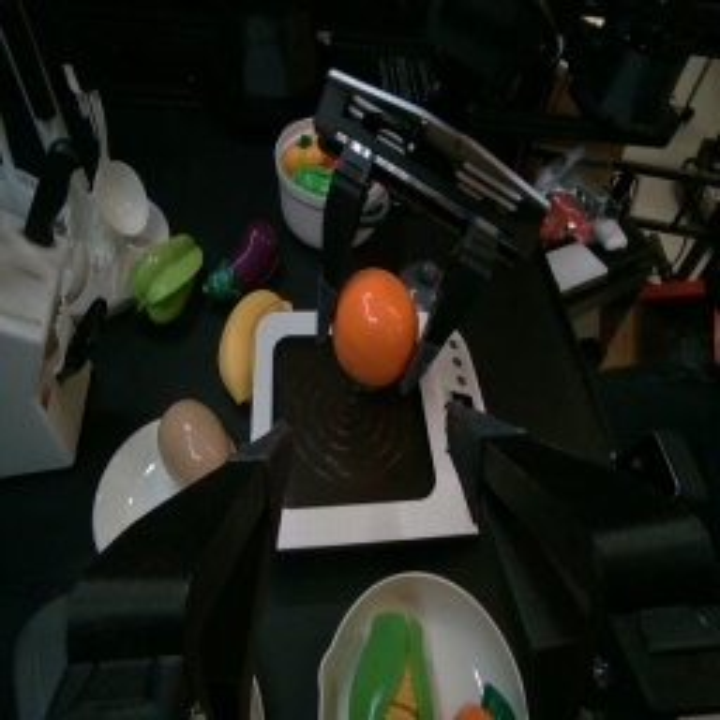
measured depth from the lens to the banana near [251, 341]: 0.329 m.
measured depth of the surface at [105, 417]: 0.315 m.
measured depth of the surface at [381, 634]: 0.234 m.
